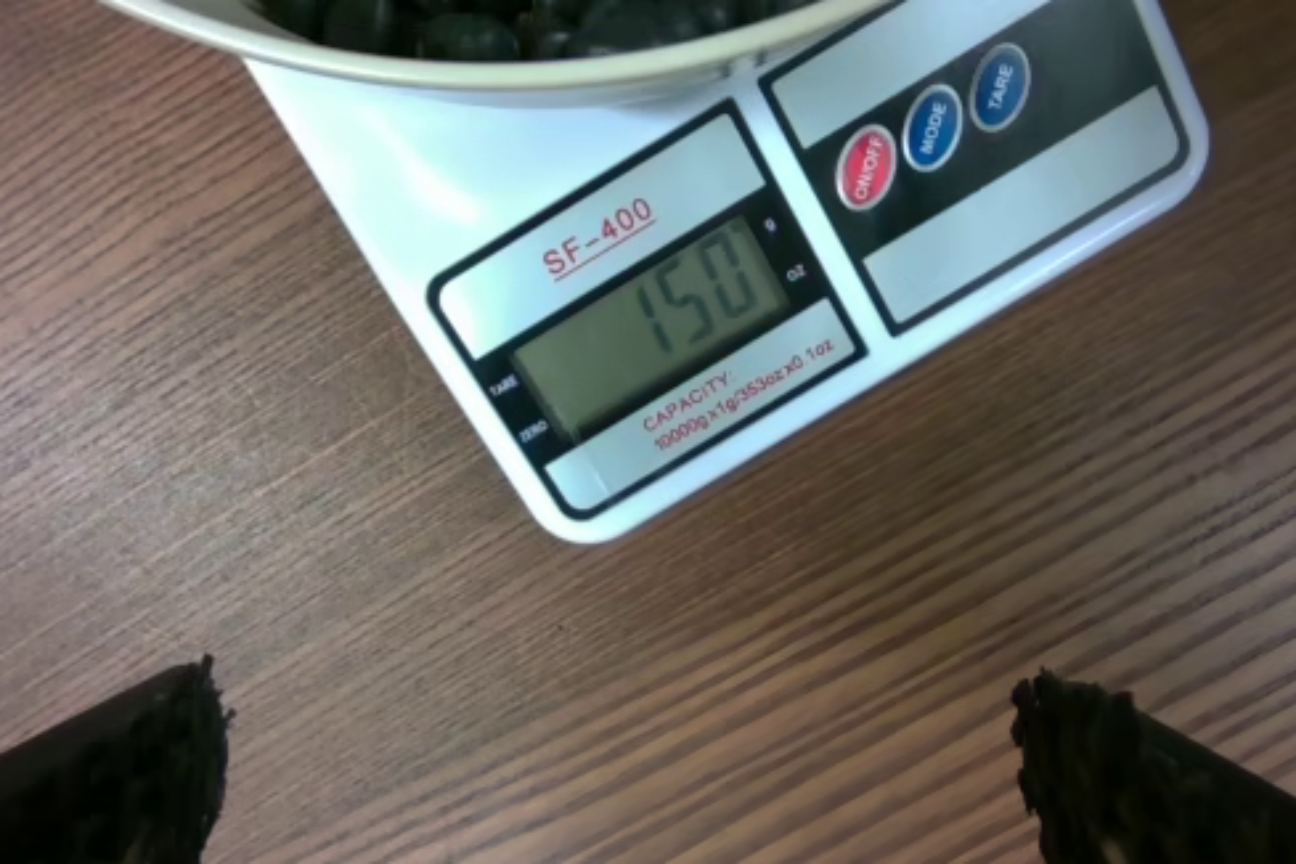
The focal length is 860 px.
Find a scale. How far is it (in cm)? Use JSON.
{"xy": [674, 266], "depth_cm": 16.3}
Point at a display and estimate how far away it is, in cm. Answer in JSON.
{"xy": [632, 343], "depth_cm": 16.5}
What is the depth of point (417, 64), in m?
0.078
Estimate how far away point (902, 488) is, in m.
0.188
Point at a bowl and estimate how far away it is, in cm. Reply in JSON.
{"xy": [202, 11], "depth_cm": 8.0}
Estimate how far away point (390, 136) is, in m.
0.157
